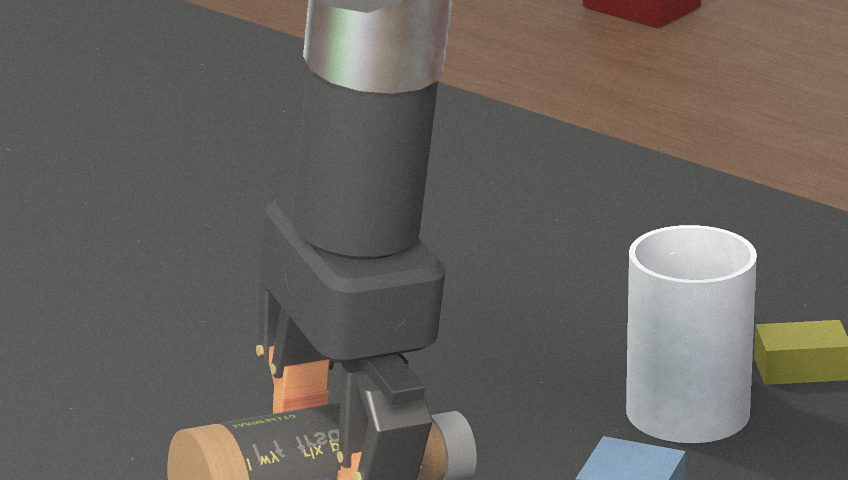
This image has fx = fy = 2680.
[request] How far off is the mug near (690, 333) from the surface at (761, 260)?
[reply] About 0.22 m.
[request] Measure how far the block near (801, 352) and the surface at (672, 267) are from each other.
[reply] About 0.09 m.
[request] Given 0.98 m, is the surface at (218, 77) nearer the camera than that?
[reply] Nope.
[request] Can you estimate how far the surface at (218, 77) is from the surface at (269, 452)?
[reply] About 0.79 m.
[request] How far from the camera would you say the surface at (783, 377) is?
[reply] About 1.44 m.
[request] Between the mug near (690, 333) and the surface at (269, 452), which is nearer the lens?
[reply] The surface at (269, 452).
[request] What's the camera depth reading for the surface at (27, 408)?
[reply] About 1.43 m.
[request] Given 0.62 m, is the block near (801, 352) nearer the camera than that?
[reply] Nope.
